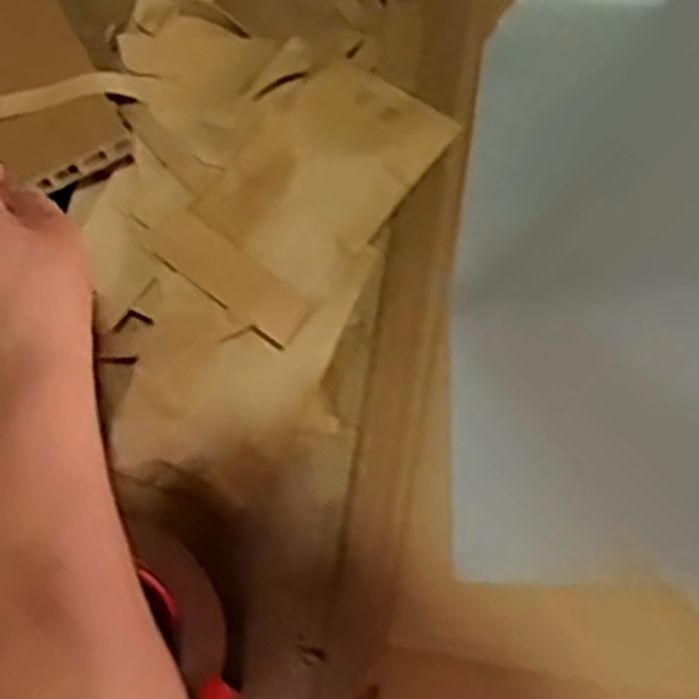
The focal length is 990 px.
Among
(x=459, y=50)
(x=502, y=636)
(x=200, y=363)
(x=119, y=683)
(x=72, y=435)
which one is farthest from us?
(x=459, y=50)

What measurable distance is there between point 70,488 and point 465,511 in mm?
216

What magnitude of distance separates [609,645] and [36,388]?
30.2 centimetres

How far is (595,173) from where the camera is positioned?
547mm

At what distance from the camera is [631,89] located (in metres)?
0.553

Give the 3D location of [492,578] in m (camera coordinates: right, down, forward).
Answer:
(0.072, 0.113, 0.503)

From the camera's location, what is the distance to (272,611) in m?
0.554

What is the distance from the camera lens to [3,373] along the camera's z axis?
390mm

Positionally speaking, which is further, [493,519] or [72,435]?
[493,519]

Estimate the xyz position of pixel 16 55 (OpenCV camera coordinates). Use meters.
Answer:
(-0.200, -0.177, 0.584)

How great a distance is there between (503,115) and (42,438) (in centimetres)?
33.8

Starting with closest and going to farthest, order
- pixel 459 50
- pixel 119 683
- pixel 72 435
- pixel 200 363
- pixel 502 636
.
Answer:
pixel 119 683 < pixel 72 435 < pixel 502 636 < pixel 200 363 < pixel 459 50

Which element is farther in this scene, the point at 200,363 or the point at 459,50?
the point at 459,50

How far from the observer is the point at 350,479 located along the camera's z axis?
562 millimetres

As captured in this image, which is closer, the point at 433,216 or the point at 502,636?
the point at 502,636

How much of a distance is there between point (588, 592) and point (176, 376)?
0.245 m

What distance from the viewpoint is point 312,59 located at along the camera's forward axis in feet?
1.953

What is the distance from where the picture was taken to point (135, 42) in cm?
59.0

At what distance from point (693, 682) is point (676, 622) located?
28 mm

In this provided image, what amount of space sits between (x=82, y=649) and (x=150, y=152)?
0.324 m

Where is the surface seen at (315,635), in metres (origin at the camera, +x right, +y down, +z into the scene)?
(-0.018, 0.151, 0.540)

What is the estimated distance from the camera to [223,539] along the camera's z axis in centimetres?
55.9

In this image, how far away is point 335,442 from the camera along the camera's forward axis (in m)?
0.573
